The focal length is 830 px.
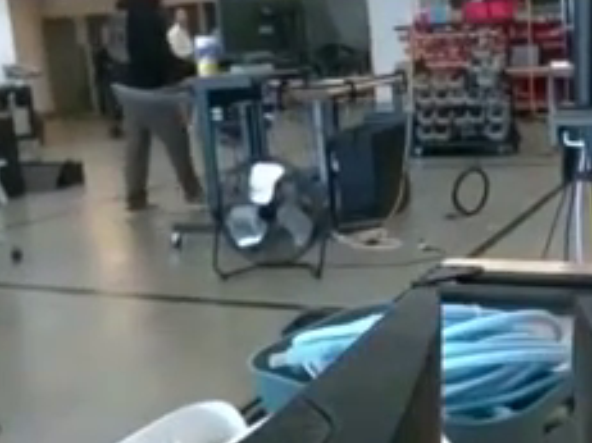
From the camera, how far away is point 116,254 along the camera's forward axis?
4.14 metres

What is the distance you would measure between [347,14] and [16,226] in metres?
2.23

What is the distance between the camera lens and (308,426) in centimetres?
7.1

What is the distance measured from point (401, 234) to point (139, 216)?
177.7 cm

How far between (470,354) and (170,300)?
3.03 meters

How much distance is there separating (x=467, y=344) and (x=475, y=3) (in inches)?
171.53

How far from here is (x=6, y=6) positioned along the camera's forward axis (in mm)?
5563

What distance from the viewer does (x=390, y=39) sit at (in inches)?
188.90

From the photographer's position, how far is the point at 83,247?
4.39 meters

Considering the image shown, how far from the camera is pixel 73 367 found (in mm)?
2998

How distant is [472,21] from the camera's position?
4503 millimetres

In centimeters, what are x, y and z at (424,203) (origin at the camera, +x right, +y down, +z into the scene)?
(59.7, -8.3, 379.1)

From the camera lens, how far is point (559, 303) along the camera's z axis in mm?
635

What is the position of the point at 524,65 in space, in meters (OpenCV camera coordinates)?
(1.264, -0.866, 4.444)

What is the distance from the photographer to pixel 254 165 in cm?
397.6

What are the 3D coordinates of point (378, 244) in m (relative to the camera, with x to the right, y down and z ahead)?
(0.349, 0.094, 3.446)
